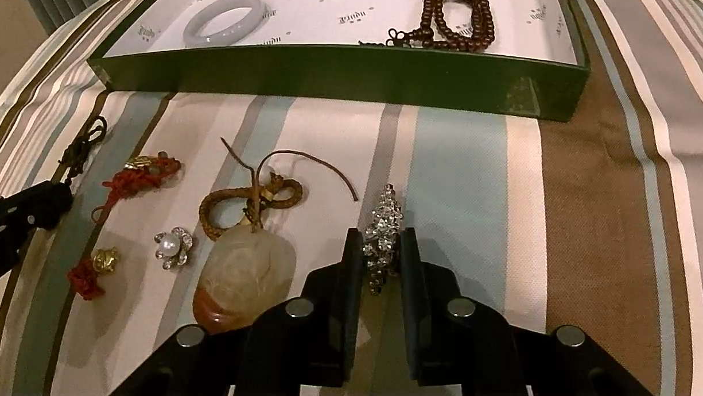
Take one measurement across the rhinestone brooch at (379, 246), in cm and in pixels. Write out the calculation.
Actual size ≈ 4.1 cm
Endpoints: (370, 290), (392, 185)
Apparent size = √((392 − 370)² + (290 − 185)²) = 107 px
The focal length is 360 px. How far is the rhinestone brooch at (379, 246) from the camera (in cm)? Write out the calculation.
Depth = focal length × actual size / apparent size = 360 × 4.1 / 107 = 13.8 cm
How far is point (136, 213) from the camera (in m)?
0.151
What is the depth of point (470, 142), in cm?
15.6
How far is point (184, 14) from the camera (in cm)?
27.8
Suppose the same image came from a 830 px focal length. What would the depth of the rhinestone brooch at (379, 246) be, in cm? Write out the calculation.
Depth = focal length × actual size / apparent size = 830 × 4.1 / 107 = 31.8 cm
